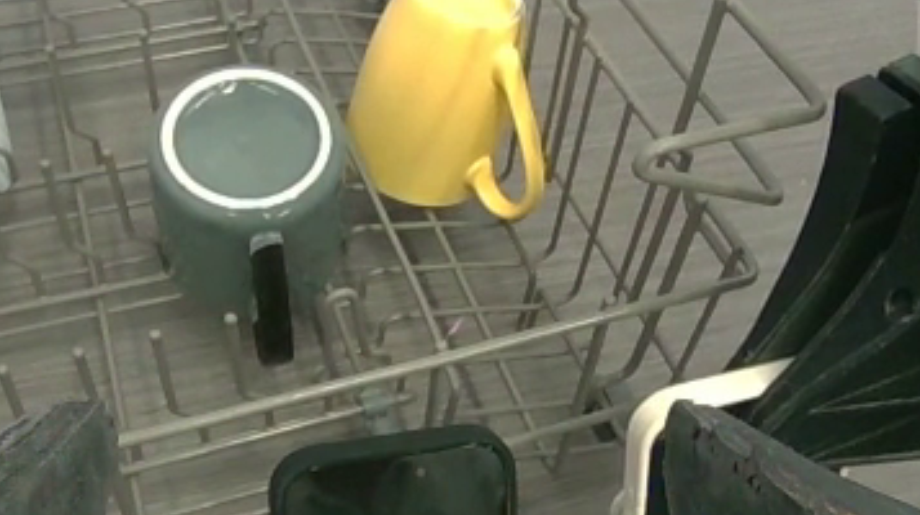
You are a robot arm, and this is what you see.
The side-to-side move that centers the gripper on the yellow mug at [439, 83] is 2.0 centimeters right.
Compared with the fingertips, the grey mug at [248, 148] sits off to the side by 6.2 centimeters left.
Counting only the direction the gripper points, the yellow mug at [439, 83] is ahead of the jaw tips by 29.6 centimeters.
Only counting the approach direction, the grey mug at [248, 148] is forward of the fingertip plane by 24.2 centimeters.
